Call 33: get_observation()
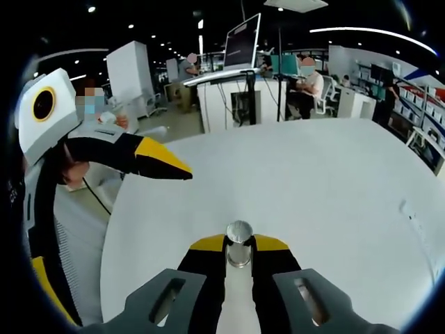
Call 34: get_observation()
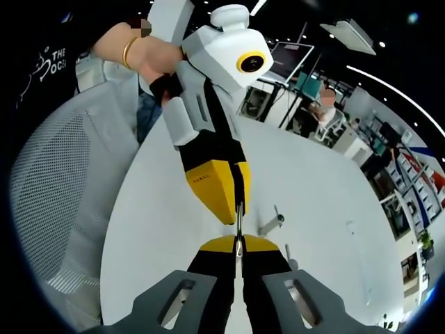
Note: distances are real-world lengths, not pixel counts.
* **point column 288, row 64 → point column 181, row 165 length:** 65 cm
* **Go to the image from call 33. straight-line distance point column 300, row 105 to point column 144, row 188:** 231 cm
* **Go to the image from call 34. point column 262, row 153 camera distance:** 41 cm
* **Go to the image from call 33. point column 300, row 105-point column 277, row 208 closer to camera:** Point column 277, row 208
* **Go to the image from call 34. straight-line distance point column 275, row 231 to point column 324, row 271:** 16 cm
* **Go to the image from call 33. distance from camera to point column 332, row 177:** 24 cm
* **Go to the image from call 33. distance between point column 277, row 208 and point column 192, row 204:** 13 cm
